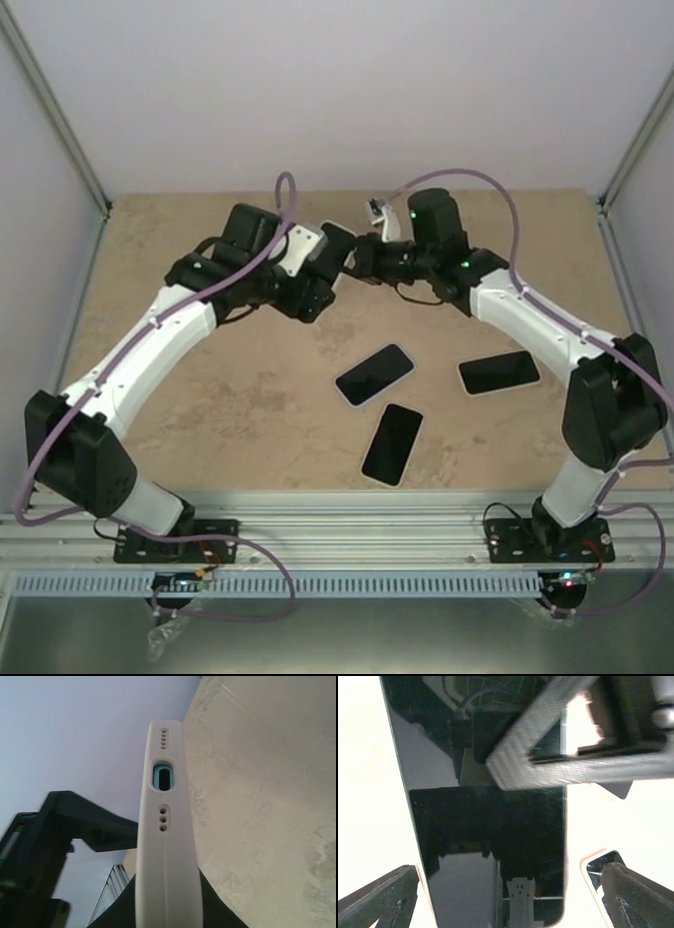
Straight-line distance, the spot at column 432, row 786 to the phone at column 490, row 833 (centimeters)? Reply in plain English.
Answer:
That's roughly 3.3 cm.
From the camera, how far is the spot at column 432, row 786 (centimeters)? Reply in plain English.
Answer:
Around 8.8 cm.
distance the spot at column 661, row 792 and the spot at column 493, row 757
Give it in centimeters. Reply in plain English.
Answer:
roughly 45.9 cm
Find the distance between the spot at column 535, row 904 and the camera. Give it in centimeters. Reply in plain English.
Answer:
The camera is 11.2 cm from the spot at column 535, row 904.
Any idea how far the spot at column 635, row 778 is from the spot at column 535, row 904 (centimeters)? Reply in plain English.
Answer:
Close to 8.1 cm.
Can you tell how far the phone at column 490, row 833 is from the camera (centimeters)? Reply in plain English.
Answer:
Roughly 9.6 cm from the viewpoint.
